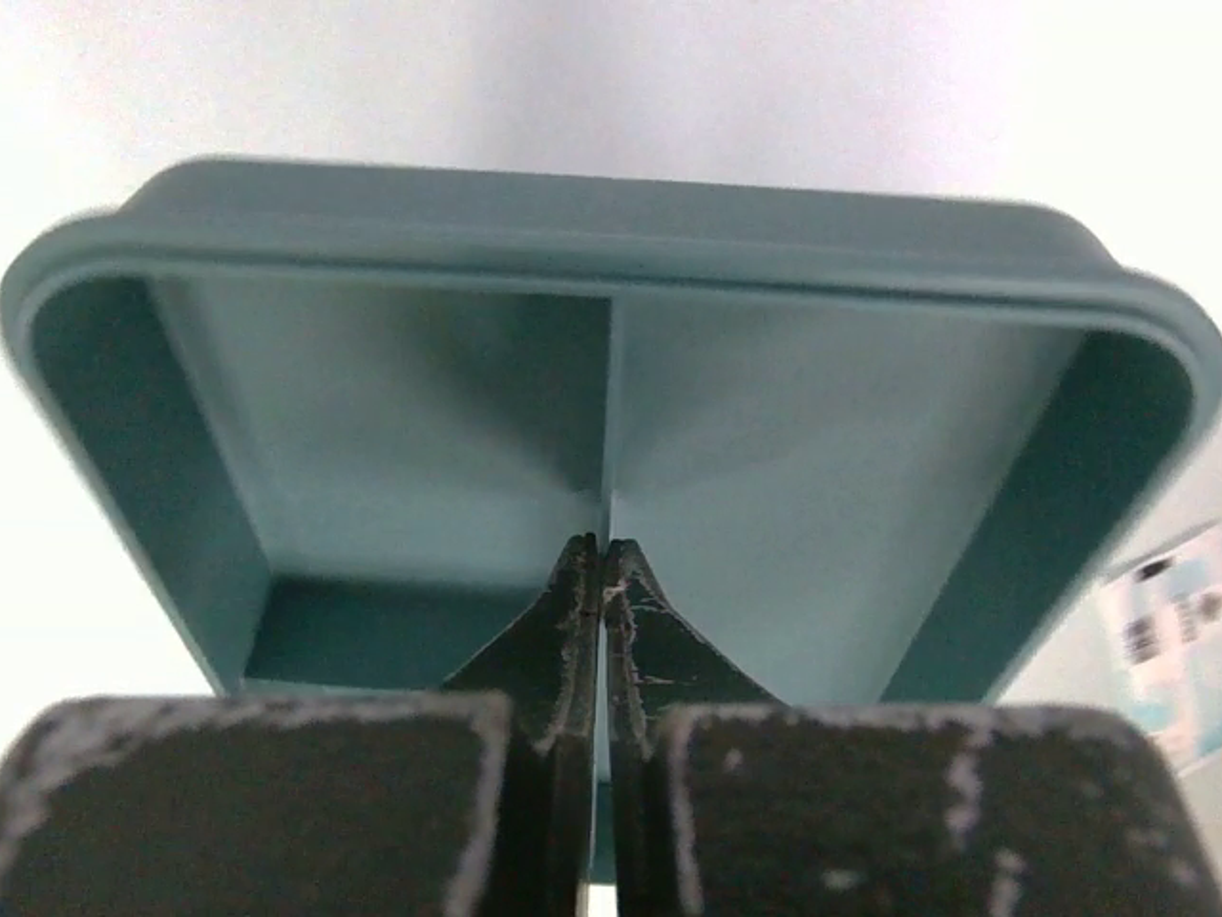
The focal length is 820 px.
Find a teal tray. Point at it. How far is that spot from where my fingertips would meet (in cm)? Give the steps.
Where the fingertips would meet: pixel (605, 565), depth ≈ 14.9 cm
Teal tray: pixel (386, 373), depth ≈ 14.0 cm
Forward = object depth − fingertip depth = 14.0 − 14.9 = -0.9 cm
Right of the fingertips ≈ -3.7 cm
Down from the fingertips ≈ -3.4 cm
Distance = √(forward² + right² + down²) = √((-0.9)² + (-3.7)² + (-3.4)²) = 5.1 cm
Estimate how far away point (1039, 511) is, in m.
0.138
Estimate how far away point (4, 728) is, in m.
0.241
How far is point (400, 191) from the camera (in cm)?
9.9
